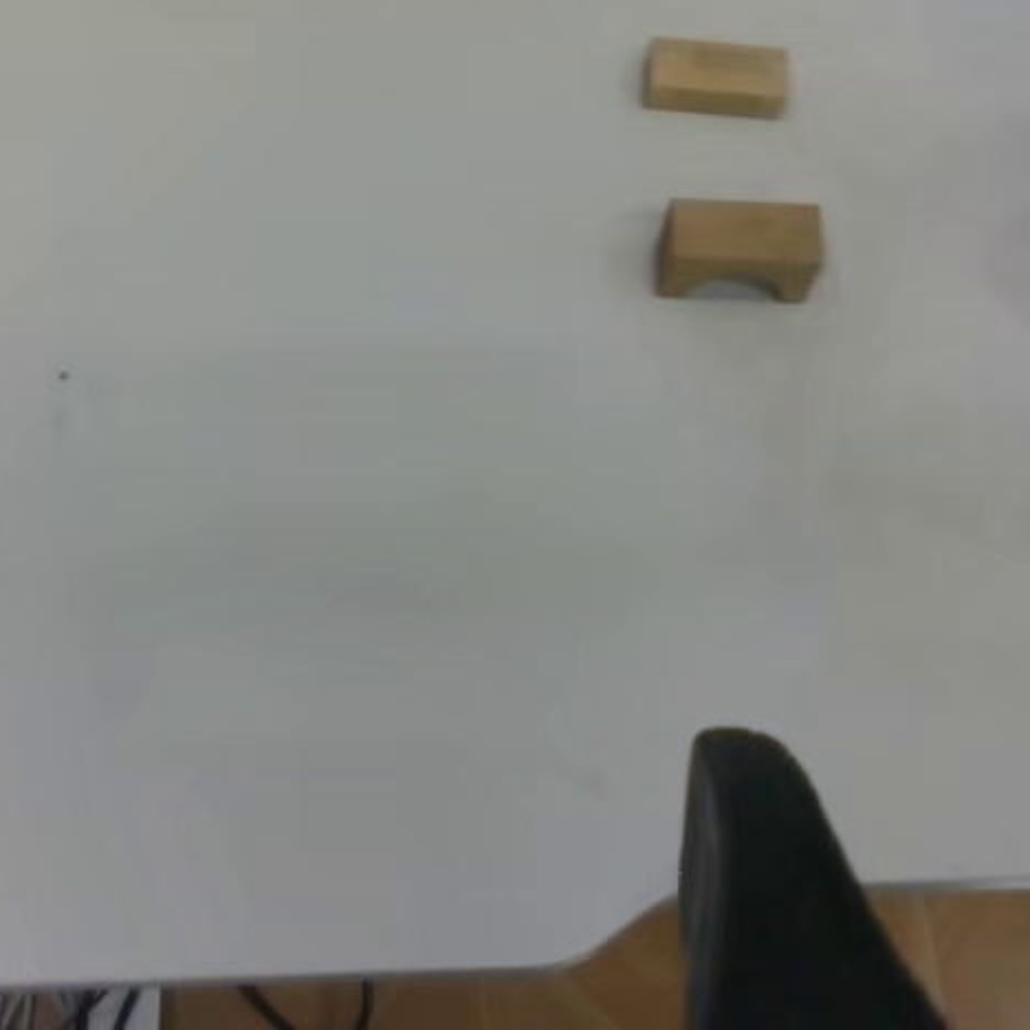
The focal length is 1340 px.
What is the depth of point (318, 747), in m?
0.493
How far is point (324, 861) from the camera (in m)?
0.475
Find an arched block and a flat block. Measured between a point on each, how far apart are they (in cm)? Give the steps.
Arched block: pixel (742, 247), depth ≈ 55.1 cm
Flat block: pixel (716, 78), depth ≈ 61.1 cm
Offset across the image ≈ 8.8 cm
Depth offset = 61.1 - 55.1 = 6.0 cm
Total distance = √(offset across the image² + depth offset²) = √(8.8² + 6.0²) = 10.7 cm
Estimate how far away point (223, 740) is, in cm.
49.4
